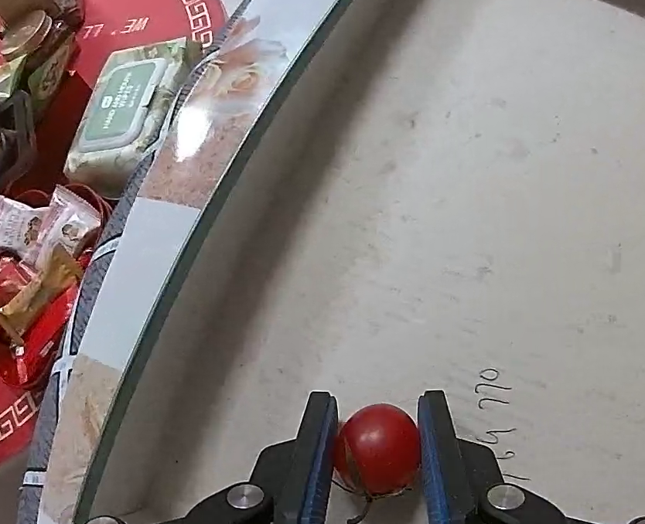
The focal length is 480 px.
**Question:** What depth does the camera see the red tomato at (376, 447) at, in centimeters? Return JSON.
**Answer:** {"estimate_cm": 10.3}

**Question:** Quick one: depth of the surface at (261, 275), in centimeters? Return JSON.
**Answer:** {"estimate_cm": 14.9}

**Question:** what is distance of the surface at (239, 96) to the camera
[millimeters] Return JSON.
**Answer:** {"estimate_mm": 181}

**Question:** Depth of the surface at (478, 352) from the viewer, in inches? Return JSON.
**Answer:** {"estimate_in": 5.1}

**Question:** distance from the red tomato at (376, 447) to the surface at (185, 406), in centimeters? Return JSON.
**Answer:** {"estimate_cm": 6.2}

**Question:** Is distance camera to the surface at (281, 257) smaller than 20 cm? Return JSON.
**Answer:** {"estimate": true}

